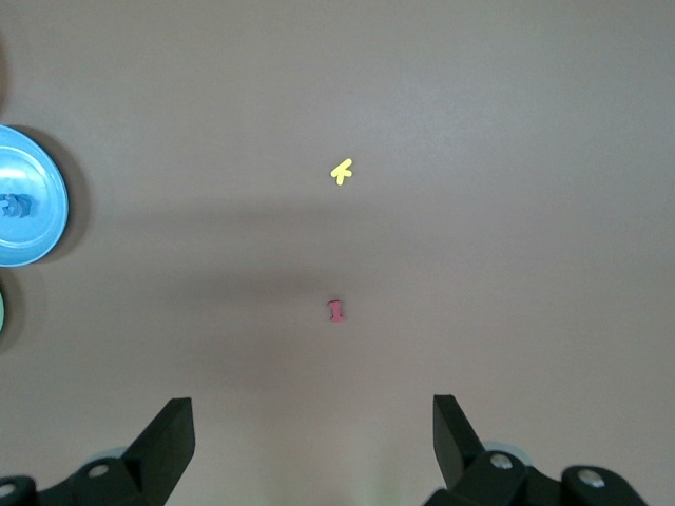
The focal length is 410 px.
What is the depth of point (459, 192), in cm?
55.9
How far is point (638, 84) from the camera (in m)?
0.519
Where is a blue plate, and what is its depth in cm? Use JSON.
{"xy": [34, 197], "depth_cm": 58.1}
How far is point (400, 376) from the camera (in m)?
0.623
